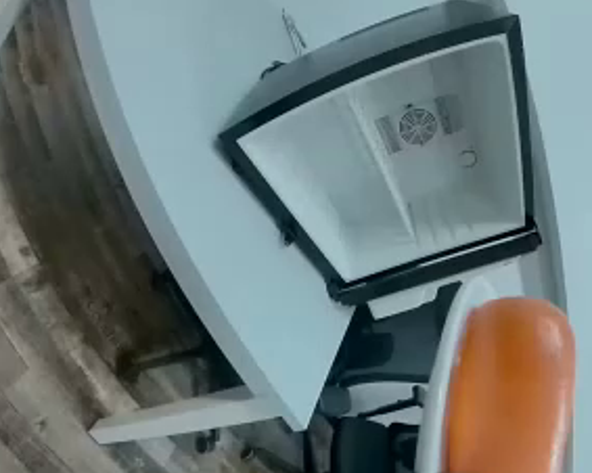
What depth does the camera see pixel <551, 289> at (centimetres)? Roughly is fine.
108

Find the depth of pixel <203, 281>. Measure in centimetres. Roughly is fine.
44

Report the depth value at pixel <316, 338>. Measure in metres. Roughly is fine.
0.61

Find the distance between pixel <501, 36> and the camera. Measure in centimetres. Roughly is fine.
36

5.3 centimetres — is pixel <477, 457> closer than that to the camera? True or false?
false

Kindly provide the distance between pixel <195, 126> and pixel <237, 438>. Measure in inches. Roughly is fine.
46

